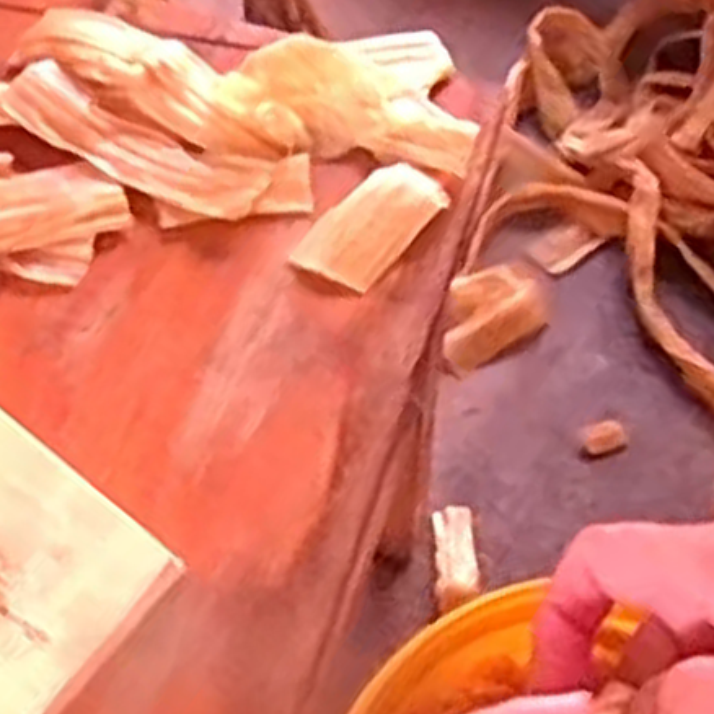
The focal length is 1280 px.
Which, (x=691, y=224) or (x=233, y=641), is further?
(x=691, y=224)

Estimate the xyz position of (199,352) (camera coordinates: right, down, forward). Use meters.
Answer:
(-0.054, -0.002, 0.445)

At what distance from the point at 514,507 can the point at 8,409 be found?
1.549ft

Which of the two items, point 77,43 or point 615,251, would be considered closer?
point 77,43

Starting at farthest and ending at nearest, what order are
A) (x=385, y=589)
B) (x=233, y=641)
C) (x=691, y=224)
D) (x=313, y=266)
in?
(x=691, y=224) → (x=385, y=589) → (x=313, y=266) → (x=233, y=641)

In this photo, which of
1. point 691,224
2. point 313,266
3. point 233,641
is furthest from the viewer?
point 691,224

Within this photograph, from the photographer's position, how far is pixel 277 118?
463mm

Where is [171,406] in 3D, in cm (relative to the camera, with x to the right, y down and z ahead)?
(-6.2, 1.6, 43.7)

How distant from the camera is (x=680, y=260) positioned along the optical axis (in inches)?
36.01

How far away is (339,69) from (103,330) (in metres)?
0.130

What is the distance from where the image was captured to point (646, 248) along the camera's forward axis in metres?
0.885

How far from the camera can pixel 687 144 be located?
944 mm

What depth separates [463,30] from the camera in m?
1.034

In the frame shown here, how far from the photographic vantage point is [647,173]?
35.58 inches

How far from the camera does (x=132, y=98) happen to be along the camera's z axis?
47.3 cm

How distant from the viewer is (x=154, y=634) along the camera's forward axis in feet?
1.314

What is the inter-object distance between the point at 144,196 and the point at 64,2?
10.2cm

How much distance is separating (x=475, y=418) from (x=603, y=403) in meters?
0.088

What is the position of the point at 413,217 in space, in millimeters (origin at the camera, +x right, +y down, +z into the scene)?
(20, -50, 458)

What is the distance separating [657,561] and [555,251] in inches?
23.74

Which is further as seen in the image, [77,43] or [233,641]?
[77,43]

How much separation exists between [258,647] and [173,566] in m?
0.035

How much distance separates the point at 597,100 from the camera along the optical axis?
0.964 m
